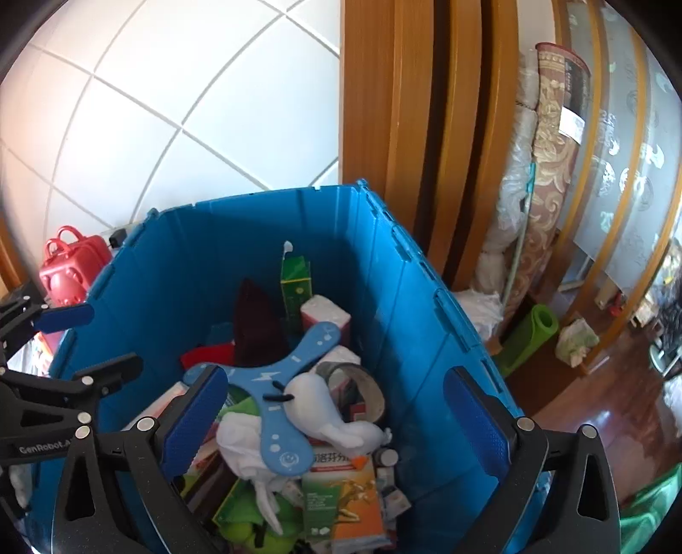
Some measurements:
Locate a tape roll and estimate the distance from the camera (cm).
(362, 384), 34 cm
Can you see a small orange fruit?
No.
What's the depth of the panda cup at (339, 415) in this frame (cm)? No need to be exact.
Not found.
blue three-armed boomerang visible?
Yes.
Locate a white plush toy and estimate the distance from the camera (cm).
(333, 409), 27 cm
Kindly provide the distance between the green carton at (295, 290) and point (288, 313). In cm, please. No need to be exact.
5
